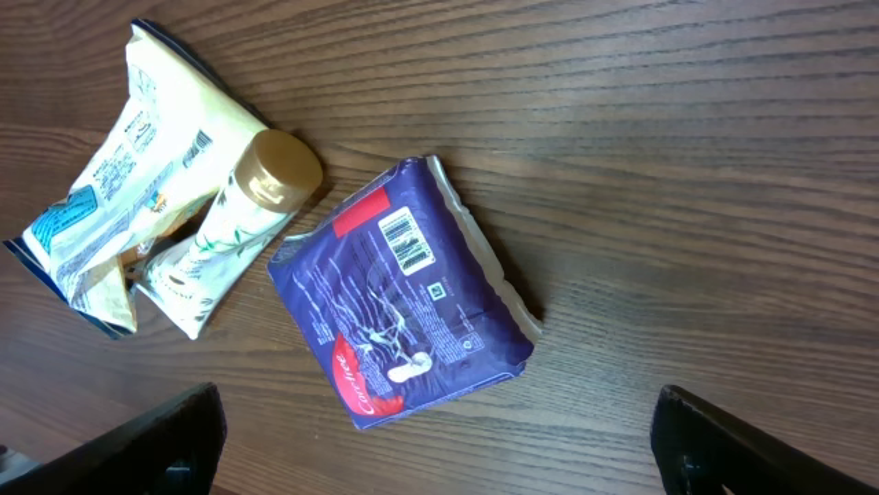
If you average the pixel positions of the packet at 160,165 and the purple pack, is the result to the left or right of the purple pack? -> left
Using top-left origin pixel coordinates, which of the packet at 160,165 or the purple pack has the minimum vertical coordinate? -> the packet
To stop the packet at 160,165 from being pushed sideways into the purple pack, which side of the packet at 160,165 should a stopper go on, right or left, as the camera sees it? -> right
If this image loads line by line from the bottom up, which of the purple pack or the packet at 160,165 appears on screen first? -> the purple pack
